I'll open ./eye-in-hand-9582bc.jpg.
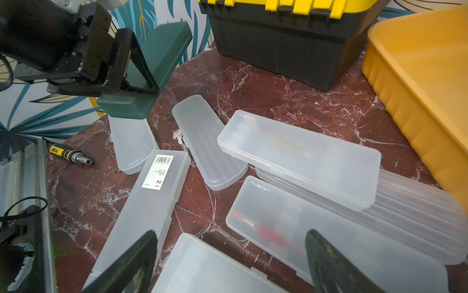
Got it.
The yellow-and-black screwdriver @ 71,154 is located 39.5 centimetres from the end effector's fingertips.
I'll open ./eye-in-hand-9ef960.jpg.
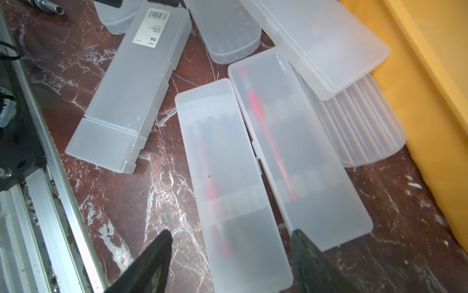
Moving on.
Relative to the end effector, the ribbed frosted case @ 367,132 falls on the right.
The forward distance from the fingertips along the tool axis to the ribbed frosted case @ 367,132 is 9.4 centimetres.
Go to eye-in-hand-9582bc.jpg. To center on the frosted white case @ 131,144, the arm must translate left.
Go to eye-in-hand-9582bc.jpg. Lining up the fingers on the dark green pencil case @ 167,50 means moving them 9.9 centimetres to the left and 9.5 centimetres up.
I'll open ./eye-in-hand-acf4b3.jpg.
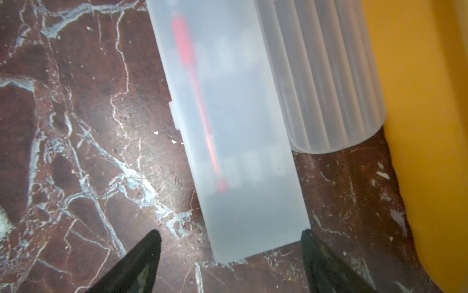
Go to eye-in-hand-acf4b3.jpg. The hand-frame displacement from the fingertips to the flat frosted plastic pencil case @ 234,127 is 0.3 centimetres to the right, 4.7 centimetres up and 4.5 centimetres forward.
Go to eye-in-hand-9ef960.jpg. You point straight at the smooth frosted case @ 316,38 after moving 9.0 centimetres to the right and 10.4 centimetres up.
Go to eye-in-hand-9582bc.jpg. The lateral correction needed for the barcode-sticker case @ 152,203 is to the left.
